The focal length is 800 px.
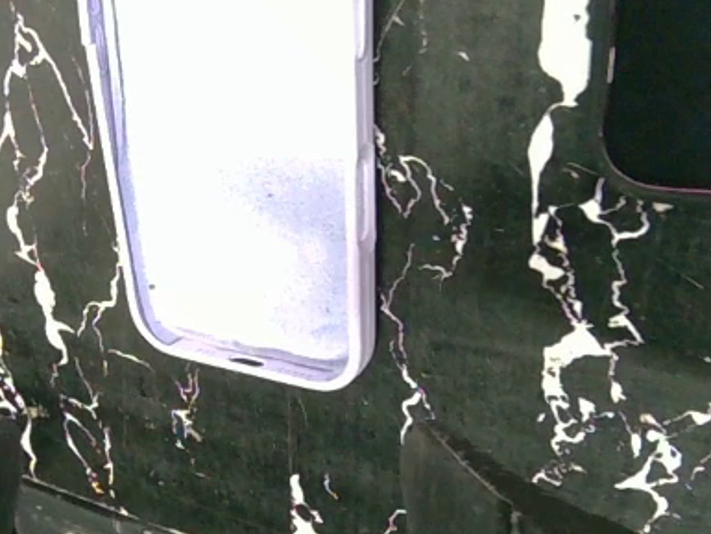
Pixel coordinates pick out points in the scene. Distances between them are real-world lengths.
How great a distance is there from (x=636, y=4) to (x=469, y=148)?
0.149 feet

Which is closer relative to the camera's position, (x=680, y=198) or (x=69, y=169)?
(x=680, y=198)

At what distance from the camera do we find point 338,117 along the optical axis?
196 mm

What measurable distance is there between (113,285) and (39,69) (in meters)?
0.068

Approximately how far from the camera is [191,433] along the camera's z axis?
0.259 meters

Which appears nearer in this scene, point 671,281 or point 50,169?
point 671,281

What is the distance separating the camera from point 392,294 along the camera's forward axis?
0.686ft

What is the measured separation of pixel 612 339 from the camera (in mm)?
190

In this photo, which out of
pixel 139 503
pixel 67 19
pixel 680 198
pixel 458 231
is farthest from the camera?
pixel 139 503

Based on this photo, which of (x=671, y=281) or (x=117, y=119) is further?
(x=117, y=119)

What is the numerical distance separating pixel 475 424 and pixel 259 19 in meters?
0.115

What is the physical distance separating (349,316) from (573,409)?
0.060 metres

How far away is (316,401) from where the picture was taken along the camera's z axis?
0.766 feet

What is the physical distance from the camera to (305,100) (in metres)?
0.198

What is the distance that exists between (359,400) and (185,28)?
0.110 m

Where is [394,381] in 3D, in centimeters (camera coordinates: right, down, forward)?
(1.0, 3.1, 21.9)

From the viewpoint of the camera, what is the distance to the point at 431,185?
0.194 m

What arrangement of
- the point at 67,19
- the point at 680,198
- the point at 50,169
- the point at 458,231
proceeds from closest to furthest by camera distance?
the point at 680,198 < the point at 458,231 < the point at 67,19 < the point at 50,169

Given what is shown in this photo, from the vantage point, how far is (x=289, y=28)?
19.3cm

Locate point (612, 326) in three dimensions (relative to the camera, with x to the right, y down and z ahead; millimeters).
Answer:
(57, 14, 189)

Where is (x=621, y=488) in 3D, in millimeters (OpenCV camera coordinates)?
(65, 55, 204)

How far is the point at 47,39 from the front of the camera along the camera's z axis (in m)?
0.223

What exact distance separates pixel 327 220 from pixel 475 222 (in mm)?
38
